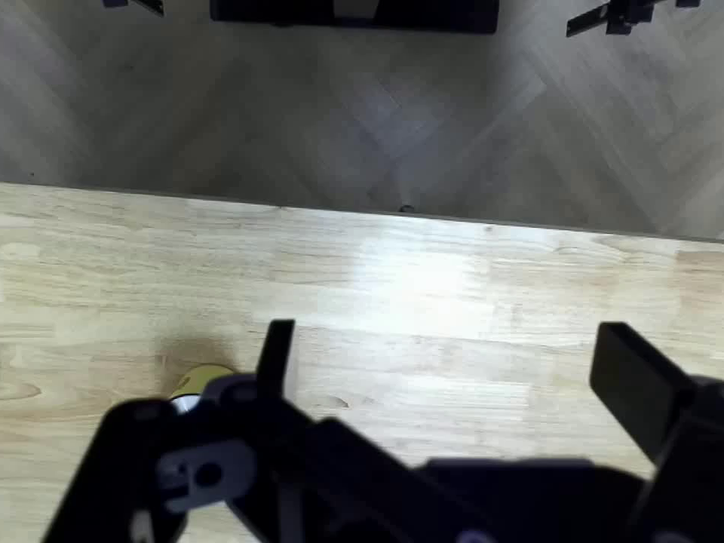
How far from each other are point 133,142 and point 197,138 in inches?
6.56

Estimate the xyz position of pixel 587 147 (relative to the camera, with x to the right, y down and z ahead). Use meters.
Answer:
(0.582, -0.321, 1.452)

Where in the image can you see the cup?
[199, 378]

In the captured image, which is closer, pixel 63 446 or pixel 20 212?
pixel 20 212

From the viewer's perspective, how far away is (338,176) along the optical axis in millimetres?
1445

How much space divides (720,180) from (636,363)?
1.624 meters

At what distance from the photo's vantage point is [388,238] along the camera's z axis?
61.8 centimetres

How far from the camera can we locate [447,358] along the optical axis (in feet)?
2.170

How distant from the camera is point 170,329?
0.638 m

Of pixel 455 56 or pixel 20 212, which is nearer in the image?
pixel 20 212

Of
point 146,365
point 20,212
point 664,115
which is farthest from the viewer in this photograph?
point 664,115

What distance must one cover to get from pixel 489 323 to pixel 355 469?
0.584 meters

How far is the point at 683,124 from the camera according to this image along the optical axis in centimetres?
144.7

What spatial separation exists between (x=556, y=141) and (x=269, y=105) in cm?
74.0

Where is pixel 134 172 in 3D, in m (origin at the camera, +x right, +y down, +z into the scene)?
(-0.591, -0.258, 1.420)

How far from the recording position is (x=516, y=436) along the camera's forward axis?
2.279 ft

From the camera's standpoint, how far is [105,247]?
60.9cm

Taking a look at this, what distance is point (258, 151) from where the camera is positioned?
4.661 feet
